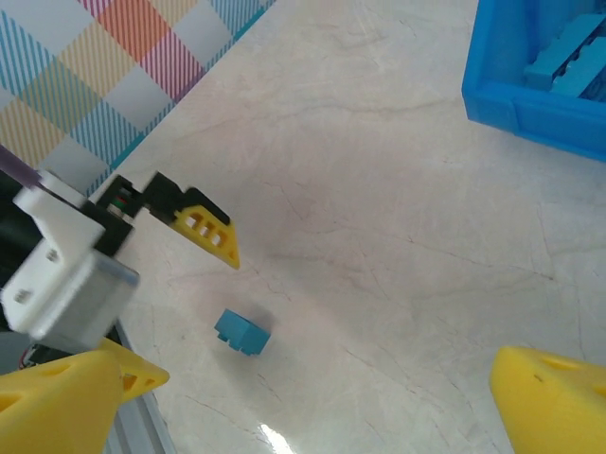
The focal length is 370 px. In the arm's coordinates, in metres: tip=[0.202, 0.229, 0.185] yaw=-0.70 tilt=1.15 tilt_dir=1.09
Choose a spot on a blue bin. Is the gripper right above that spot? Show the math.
Blue bin: at (507, 96)
Spot straight below the gripper: (437, 445)
Offset right in the picture ≈ 0.103 m
Offset up in the picture ≈ 0.196 m
Picture right, in the arm's axes = (cos(yaw), sin(yaw)) = (cos(-0.70), sin(-0.70)) = (0.765, -0.644)
Picture up, in the arm's axes = (-sin(yaw), cos(yaw)) = (0.644, 0.765)
Move = offset right × picture right + offset up × picture up = 0.103 × (0.765, -0.644) + 0.196 × (0.644, 0.765) = (0.205, 0.084) m
Goal = tip + move = (0.202, 0.229) + (0.205, 0.084) = (0.407, 0.313) m
Length of the move = √(0.205² + 0.084²) = 0.222 m
Lined up (within 0.02 m)? 0.222 ≥ 0.02, so no
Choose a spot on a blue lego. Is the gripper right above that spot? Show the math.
Blue lego: at (239, 331)
Spot straight below the gripper: (437, 445)
Offset right in the picture ≈ -0.129 m
Offset up in the picture ≈ 0.083 m
Picture right, in the arm's axes = (cos(yaw), sin(yaw)) = (cos(-0.70), sin(-0.70)) = (0.765, -0.644)
Picture up, in the arm's axes = (-sin(yaw), cos(yaw)) = (0.644, 0.765)
Move = offset right × picture right + offset up × picture up = -0.129 × (0.765, -0.644) + 0.083 × (0.644, 0.765) = (-0.045, 0.147) m
Goal = tip + move = (0.202, 0.229) + (-0.045, 0.147) = (0.157, 0.376) m
Length of the move = √((-0.045)² + 0.147²) = 0.154 m
Lined up (within 0.02 m)? 0.154 ≥ 0.02, so no
